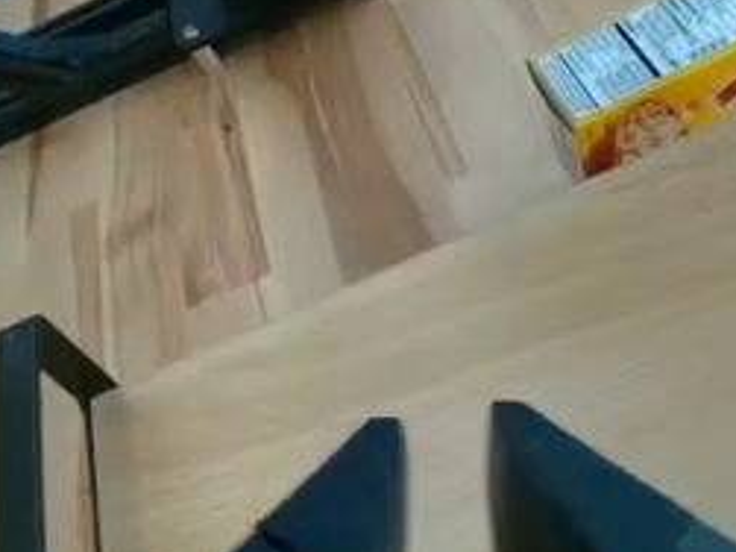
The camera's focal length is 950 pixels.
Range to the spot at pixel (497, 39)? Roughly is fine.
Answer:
about 19 inches
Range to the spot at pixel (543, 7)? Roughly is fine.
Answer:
about 19 inches
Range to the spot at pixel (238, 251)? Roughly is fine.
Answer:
about 18 inches
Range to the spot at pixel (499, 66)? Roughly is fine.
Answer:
about 18 inches
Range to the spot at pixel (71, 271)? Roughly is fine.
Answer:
about 19 inches
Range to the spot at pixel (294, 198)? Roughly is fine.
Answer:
about 18 inches
